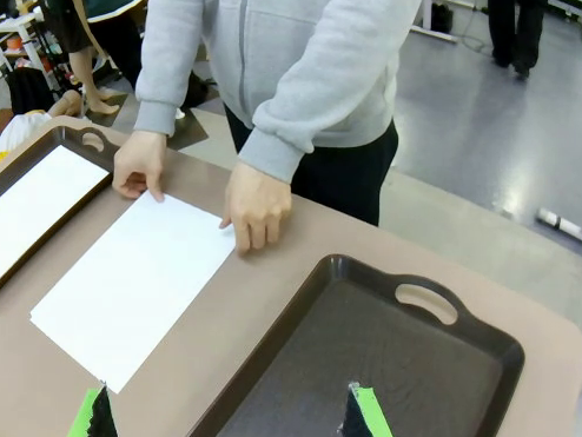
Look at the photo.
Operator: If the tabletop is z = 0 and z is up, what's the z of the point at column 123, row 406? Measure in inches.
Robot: 0.0 inches
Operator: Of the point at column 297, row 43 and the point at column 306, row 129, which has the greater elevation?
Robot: The point at column 297, row 43
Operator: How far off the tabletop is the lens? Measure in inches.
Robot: 18.7 inches
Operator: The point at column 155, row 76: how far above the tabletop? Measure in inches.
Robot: 6.6 inches
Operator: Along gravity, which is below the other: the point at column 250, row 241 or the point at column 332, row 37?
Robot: The point at column 250, row 241
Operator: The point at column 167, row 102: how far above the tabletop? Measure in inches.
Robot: 5.0 inches
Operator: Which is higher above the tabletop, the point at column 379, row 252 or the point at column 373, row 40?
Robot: The point at column 373, row 40
